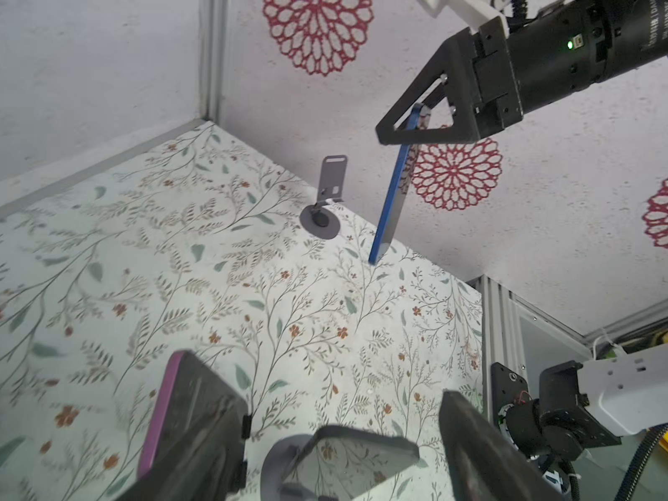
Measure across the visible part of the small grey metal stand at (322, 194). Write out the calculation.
True span: about 14.5 cm
Endpoints: (318, 237), (327, 156)
Apparent span = sqrt((327 - 318)^2 + (237 - 156)^2) = 81 px
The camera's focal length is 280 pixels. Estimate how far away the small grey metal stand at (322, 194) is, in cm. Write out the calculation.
Distance from the camera = focal length * true span / apparent span = 280 * 14.5 / 81 = 50.1 cm
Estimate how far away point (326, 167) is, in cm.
48.2
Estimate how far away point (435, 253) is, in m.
0.685
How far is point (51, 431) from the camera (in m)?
0.260
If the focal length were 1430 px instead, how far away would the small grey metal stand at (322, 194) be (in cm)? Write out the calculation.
Distance from the camera = focal length * true span / apparent span = 1430 * 14.5 / 81 = 256.0 cm
